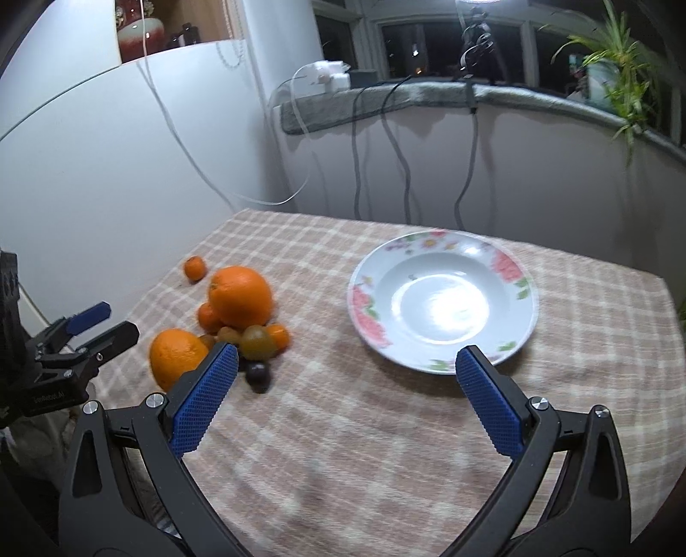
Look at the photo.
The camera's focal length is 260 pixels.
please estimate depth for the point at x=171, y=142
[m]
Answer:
Roughly 0.358 meters.
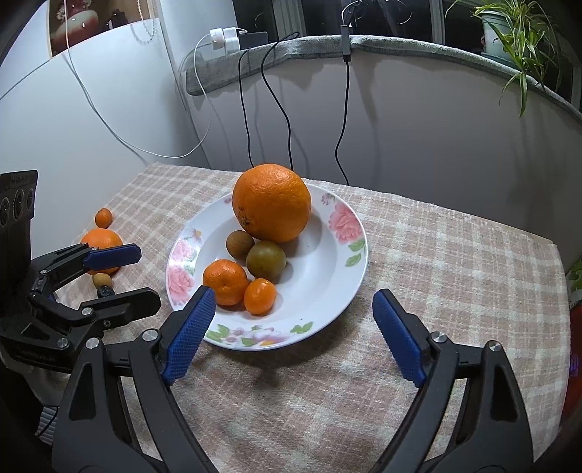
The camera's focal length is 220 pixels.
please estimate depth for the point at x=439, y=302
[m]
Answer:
Roughly 0.154 meters.
